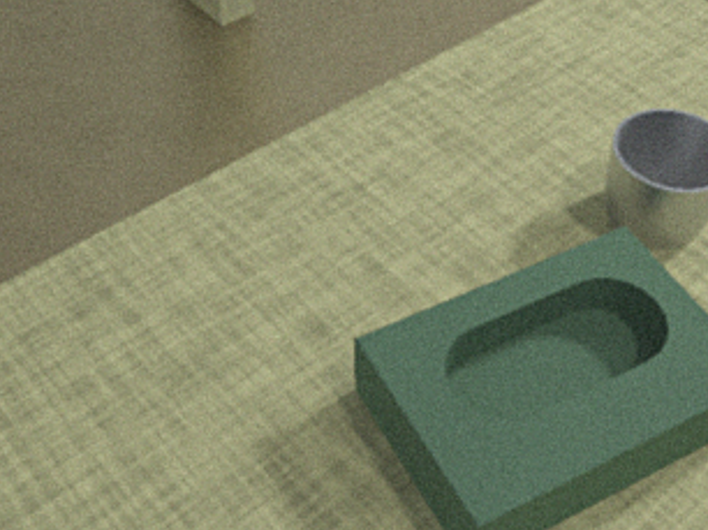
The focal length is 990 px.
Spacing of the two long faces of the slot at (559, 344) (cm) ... 4
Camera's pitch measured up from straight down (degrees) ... 42
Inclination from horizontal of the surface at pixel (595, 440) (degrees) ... 0
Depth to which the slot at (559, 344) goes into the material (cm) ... 2
